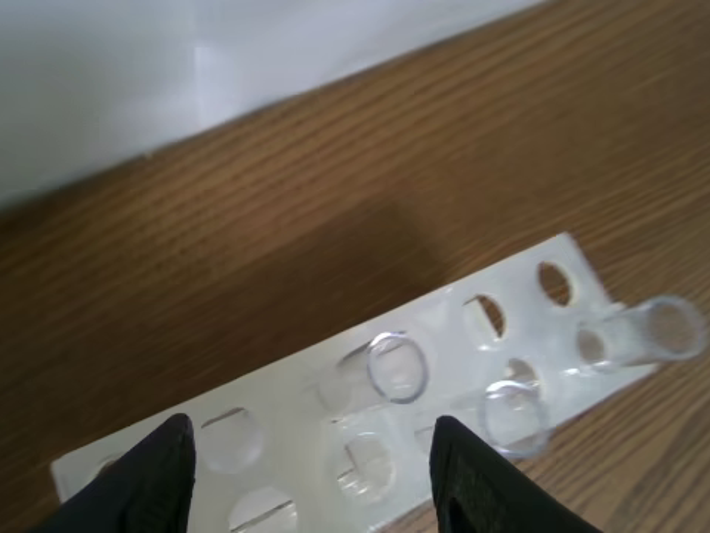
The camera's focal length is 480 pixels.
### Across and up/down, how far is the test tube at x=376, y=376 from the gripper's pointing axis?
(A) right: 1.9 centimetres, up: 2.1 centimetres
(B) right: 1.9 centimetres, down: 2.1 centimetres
(B) right: 1.9 centimetres, down: 2.1 centimetres

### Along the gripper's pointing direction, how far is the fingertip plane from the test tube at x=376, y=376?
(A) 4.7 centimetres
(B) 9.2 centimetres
(A) 4.7 centimetres

